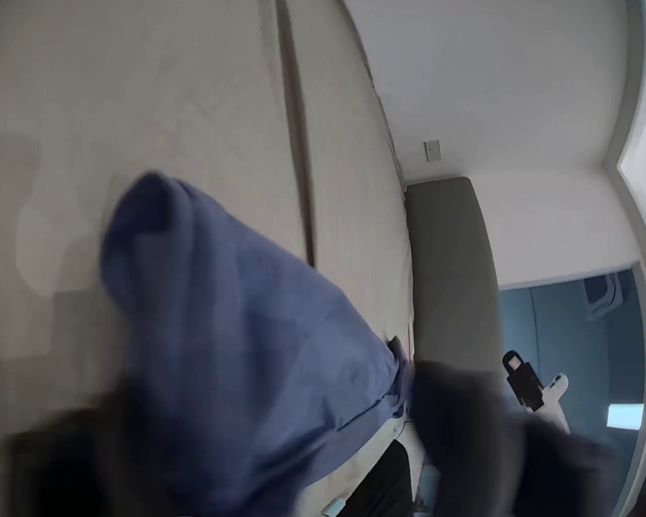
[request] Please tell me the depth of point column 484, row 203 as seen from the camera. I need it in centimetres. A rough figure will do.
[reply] 143 centimetres
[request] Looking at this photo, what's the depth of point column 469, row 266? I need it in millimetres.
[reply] 1248 millimetres
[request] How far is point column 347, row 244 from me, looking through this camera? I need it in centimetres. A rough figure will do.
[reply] 31 centimetres
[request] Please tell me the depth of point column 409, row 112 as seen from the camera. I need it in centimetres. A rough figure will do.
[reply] 121 centimetres
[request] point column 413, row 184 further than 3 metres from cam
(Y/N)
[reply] N
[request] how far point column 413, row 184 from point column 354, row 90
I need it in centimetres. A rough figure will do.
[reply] 128 centimetres
